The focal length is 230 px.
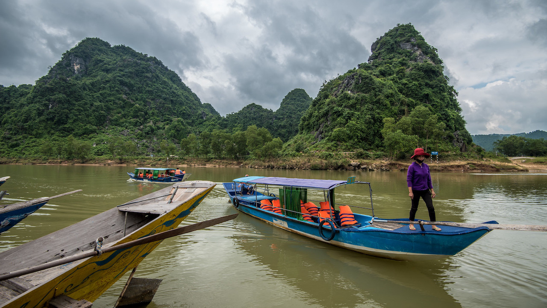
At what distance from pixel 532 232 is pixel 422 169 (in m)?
5.55

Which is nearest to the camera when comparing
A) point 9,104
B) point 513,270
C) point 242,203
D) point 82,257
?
point 82,257

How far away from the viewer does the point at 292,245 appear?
705 centimetres

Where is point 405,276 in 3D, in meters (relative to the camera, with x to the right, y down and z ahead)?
(2.87, 2.67, 5.10)

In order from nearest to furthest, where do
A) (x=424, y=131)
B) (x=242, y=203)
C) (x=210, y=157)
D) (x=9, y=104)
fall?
1. (x=242, y=203)
2. (x=424, y=131)
3. (x=210, y=157)
4. (x=9, y=104)

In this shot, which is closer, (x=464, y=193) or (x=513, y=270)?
(x=513, y=270)

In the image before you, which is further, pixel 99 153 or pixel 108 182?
pixel 99 153

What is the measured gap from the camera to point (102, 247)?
2.81 m

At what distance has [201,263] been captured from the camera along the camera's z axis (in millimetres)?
5734

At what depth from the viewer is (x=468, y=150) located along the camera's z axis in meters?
46.6

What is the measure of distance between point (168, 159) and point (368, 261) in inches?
2256

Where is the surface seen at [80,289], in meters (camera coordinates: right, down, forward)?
(-2.31, 1.63, 2.82)

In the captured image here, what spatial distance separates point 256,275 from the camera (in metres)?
5.24

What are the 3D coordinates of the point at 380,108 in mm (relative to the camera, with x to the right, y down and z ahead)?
(24115, -10212, 52719)

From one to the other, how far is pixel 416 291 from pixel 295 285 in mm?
2348

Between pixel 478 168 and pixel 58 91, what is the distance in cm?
10655

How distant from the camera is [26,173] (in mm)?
28281

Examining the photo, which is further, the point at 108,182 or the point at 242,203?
the point at 108,182

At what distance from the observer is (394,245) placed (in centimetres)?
521

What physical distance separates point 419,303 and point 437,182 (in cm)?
2234

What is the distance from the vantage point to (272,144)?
48188 millimetres

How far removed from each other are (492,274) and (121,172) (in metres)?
37.4

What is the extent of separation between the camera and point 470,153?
4388 centimetres
